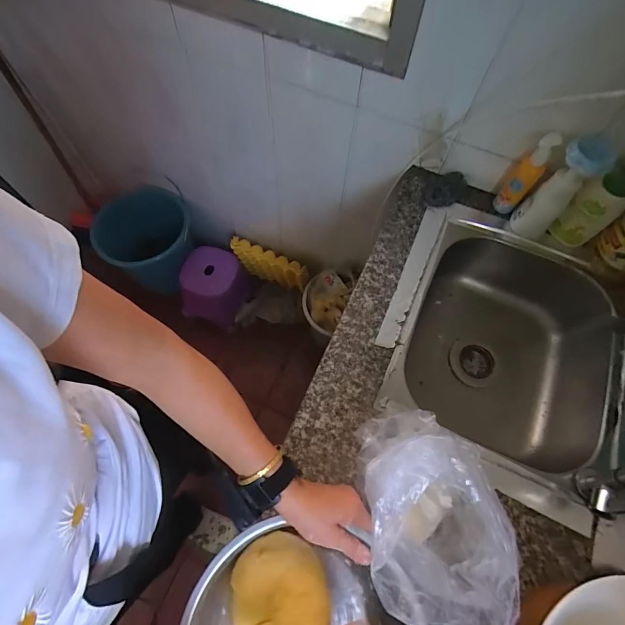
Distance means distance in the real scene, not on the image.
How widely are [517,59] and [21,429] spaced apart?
707 mm

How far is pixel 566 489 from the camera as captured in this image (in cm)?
53.7

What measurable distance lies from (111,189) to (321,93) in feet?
3.648

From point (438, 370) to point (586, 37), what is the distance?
1.882 ft

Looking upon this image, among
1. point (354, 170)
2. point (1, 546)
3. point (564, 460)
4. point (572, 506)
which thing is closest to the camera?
point (1, 546)

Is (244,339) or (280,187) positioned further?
(244,339)

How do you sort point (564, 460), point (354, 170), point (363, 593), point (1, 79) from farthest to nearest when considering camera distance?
point (1, 79) > point (354, 170) > point (564, 460) > point (363, 593)

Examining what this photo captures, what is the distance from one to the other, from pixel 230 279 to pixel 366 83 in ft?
2.660

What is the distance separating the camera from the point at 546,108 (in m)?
0.526

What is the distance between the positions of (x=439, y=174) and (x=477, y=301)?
0.911 feet

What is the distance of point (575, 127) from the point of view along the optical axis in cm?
54.6

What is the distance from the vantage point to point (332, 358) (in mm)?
592

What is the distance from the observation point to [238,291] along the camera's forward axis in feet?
4.619

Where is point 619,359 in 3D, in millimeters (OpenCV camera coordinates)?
(514, 79, 603)

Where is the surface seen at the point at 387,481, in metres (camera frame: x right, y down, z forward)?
(0.083, 0.188, 0.401)

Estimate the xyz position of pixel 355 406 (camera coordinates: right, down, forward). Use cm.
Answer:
(6.8, 14.7, 56.3)

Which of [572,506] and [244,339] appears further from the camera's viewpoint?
[244,339]

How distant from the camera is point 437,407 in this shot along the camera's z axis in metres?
0.718

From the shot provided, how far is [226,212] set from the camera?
1.353m

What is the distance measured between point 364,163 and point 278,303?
2.029ft

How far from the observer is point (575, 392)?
702mm

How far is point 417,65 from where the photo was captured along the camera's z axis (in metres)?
0.606

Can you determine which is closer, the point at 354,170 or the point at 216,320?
the point at 354,170
